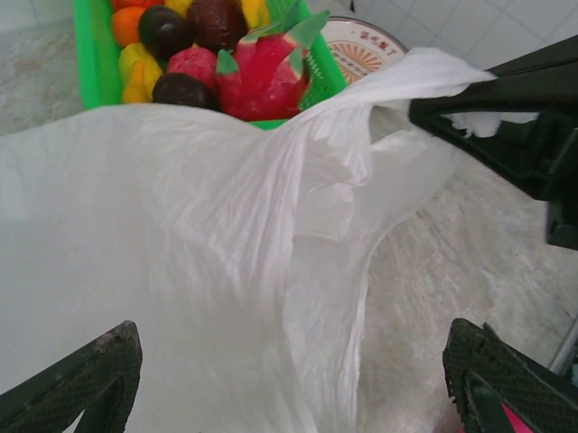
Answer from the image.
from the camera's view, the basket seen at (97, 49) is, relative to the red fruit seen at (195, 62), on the left.
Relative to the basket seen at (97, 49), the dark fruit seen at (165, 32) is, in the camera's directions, 5.0 centimeters right, 4.5 centimeters up and 5.3 centimeters forward.
